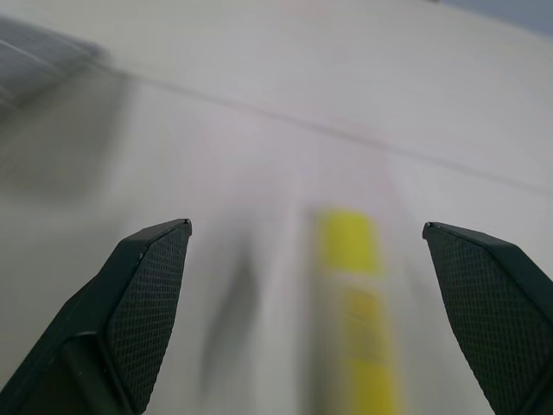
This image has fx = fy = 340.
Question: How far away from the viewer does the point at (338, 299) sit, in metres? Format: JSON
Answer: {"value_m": 0.144}

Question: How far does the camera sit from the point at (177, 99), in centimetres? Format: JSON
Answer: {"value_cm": 22.1}

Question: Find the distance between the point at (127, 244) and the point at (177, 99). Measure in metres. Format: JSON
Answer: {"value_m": 0.170}

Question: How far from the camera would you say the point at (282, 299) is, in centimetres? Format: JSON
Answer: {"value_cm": 14.2}

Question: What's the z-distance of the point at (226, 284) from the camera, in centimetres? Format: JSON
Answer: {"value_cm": 14.2}

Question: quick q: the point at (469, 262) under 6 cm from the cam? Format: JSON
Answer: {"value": false}

